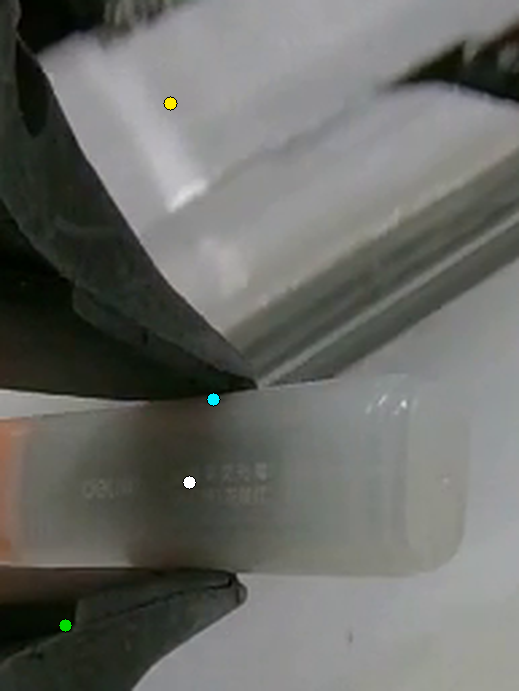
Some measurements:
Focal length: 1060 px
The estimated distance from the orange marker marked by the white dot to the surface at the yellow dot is 0.588m.
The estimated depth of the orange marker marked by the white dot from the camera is 0.141m.
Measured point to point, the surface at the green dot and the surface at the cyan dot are 0.062m apart.
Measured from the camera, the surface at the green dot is 0.083m away.
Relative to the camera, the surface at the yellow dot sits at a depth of 0.703m.
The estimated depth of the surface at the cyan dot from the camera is 0.142m.
